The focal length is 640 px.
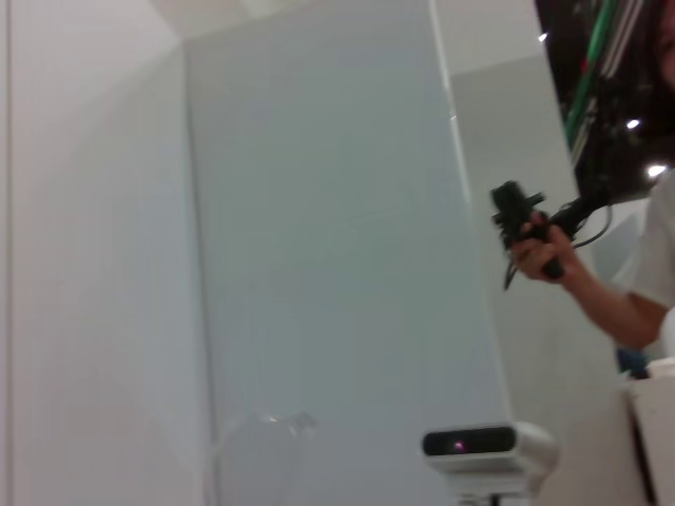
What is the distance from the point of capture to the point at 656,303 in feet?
3.543

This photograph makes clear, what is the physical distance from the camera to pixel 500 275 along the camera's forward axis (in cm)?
191.0

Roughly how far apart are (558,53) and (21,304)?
592.6 cm

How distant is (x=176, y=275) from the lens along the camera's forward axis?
865mm

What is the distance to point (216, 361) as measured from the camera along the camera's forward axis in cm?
91.2

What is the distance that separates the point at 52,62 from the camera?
675 mm

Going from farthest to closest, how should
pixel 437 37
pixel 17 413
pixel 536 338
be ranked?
pixel 536 338
pixel 437 37
pixel 17 413

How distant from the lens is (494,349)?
830 millimetres

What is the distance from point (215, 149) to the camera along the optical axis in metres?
0.967

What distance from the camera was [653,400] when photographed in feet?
5.617

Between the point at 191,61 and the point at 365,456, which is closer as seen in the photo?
the point at 365,456

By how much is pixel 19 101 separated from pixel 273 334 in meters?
0.439

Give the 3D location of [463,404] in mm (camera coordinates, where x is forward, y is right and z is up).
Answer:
(825, 170, -189)

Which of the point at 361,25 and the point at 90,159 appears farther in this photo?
the point at 361,25

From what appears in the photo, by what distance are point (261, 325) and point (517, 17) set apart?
1.578 m

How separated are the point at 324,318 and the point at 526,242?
343mm

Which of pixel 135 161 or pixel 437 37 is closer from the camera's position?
pixel 135 161

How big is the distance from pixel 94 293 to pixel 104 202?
0.366ft

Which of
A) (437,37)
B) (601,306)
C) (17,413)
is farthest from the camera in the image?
(601,306)

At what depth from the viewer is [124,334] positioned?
0.718 m

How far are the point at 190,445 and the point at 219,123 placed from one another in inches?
18.36

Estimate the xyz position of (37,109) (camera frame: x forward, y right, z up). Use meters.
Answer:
(0.637, -0.288, 0.146)

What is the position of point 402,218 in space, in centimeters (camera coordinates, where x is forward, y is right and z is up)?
(88.2, 9.8, 5.3)
